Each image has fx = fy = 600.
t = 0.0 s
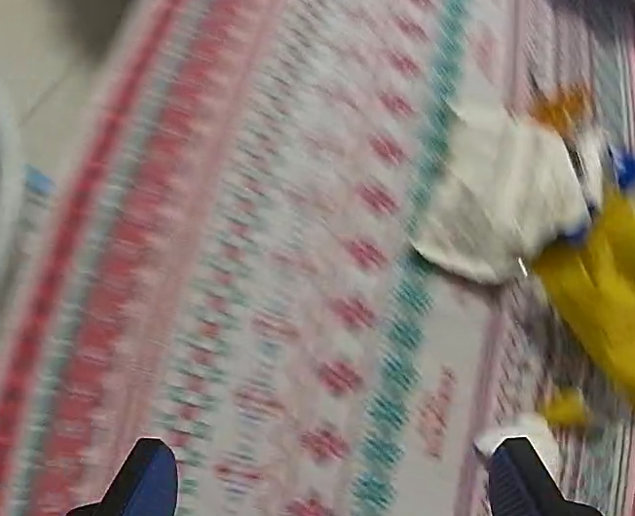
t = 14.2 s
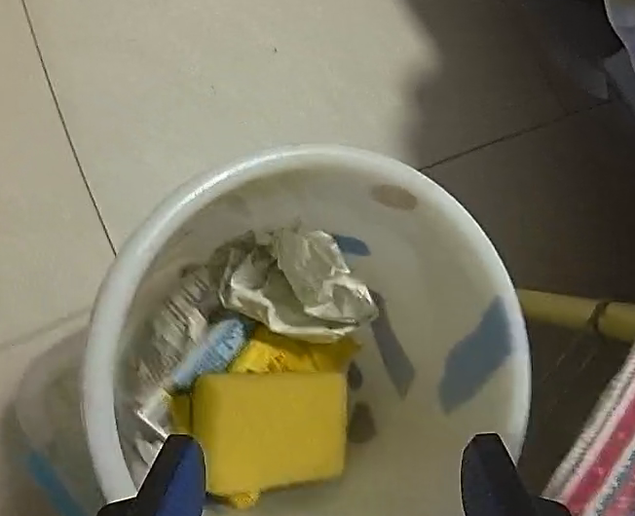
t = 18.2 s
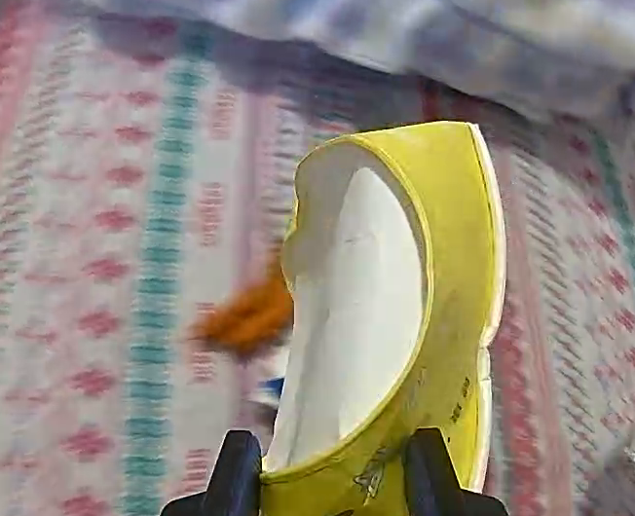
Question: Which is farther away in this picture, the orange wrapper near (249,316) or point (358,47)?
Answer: point (358,47)

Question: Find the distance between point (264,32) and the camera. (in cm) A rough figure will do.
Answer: roughly 34 cm

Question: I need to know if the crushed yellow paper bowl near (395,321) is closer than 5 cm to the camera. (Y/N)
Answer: N

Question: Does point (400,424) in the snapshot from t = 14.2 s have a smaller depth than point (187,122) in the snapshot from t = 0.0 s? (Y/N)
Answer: N

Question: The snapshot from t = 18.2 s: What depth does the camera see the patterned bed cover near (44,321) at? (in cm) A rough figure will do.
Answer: roughly 26 cm

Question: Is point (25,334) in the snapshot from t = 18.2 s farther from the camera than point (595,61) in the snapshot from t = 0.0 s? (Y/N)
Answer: N

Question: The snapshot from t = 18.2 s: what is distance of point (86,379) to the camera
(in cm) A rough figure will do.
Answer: roughly 25 cm

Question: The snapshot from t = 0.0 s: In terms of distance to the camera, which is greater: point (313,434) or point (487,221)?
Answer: point (487,221)

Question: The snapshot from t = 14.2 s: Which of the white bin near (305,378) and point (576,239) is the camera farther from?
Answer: point (576,239)

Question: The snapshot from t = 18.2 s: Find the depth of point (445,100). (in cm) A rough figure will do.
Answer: roughly 41 cm

